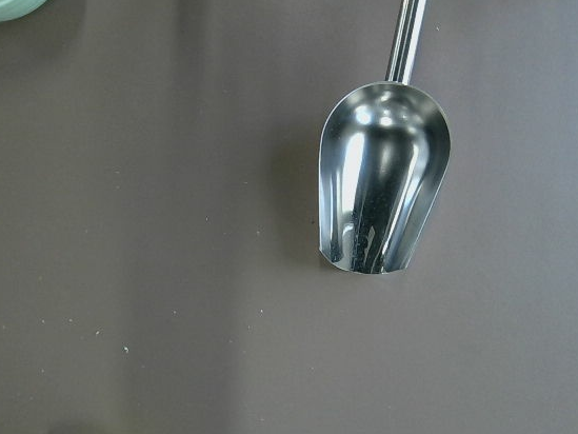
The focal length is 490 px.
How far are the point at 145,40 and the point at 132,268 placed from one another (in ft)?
0.618

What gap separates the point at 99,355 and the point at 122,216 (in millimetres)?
114

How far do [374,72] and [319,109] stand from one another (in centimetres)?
5.4

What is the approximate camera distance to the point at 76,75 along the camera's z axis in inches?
16.19

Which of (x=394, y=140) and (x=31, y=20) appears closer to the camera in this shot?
(x=394, y=140)

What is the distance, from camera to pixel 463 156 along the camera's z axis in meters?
0.392

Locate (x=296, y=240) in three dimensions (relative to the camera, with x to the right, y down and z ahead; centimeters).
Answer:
(0.6, 1.9, 39.6)

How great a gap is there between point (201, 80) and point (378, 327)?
0.248m

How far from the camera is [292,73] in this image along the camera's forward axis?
403mm

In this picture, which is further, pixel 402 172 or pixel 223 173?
pixel 223 173

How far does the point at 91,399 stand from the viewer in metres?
0.397

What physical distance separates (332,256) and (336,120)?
105 millimetres

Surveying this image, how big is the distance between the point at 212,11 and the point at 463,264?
0.294 meters

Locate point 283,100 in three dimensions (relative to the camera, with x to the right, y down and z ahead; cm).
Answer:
(-0.4, -9.6, 40.3)

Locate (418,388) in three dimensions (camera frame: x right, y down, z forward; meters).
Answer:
(0.104, 0.137, 0.385)

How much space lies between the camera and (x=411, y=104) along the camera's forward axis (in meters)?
0.356

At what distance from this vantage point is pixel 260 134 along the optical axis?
402 mm

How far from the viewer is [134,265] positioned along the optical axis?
40.1cm

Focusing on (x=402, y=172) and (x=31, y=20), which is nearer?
(x=402, y=172)

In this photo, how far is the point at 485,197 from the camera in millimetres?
390

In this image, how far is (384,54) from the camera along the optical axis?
1.314 ft
